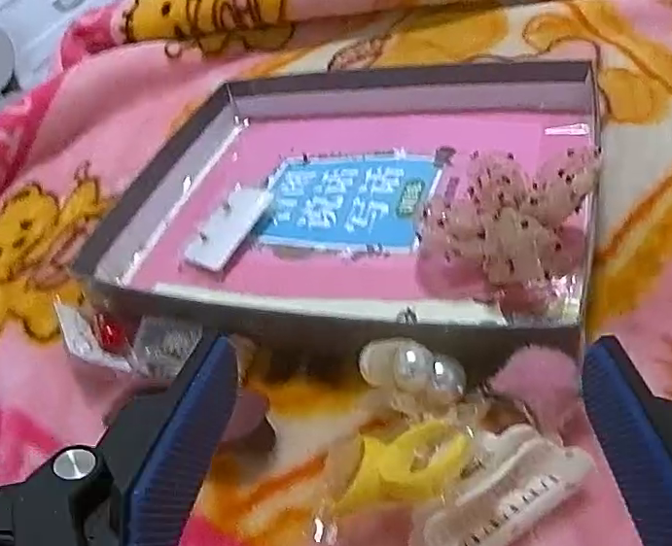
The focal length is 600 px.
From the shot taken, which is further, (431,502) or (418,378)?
(418,378)

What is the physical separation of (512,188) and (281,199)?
16.2cm

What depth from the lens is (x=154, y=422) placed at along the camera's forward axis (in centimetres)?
9.6

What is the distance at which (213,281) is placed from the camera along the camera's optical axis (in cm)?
37.1

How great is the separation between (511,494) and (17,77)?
1.486 metres

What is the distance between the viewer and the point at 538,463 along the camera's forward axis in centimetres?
20.4

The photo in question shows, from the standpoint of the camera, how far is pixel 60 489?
0.258 feet

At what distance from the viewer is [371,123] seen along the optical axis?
0.444 m

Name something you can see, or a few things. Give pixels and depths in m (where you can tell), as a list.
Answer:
- fluffy pink pompom [537, 387]: 0.221 m
- clear bag [99, 333]

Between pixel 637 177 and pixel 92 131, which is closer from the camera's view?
pixel 637 177

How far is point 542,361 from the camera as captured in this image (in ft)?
0.748

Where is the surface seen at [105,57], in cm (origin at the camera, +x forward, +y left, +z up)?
(58.5, 25.7, 22.4)

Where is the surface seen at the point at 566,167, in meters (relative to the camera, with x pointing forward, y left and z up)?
(0.289, -0.119, 0.053)

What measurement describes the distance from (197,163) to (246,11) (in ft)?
0.697

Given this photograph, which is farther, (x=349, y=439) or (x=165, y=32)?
(x=165, y=32)

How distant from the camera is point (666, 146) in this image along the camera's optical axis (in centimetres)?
33.4

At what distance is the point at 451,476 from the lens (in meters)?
0.201

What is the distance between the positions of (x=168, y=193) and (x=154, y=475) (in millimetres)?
378
